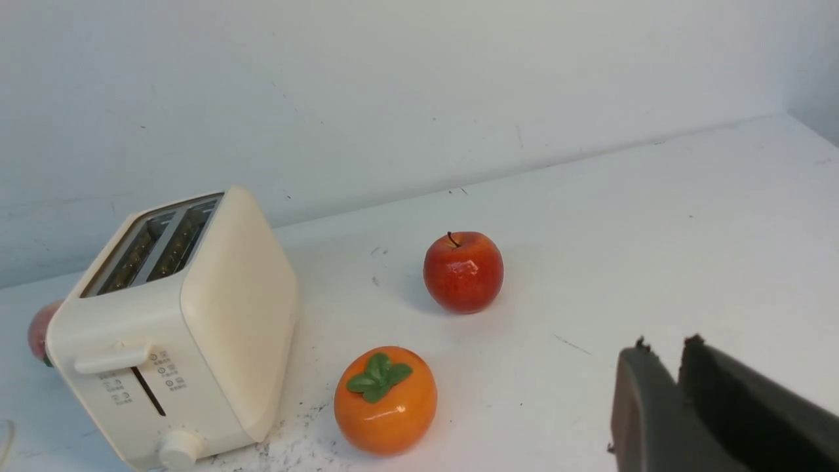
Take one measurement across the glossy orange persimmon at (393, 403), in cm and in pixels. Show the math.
Real size ≈ 8.1 cm
Endpoints: (337, 384), (434, 417)
Apparent size = √((434 − 337)² + (417 − 384)²) = 102 px
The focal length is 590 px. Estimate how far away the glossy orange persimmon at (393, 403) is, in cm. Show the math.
Depth = focal length × real size / apparent size = 590 × 8.1 / 102 = 46.9 cm
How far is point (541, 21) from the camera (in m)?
0.732
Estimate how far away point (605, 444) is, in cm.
42.9
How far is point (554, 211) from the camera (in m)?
0.724
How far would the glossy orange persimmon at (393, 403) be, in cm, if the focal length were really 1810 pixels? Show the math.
Depth = focal length × real size / apparent size = 1810 × 8.1 / 102 = 143.7 cm
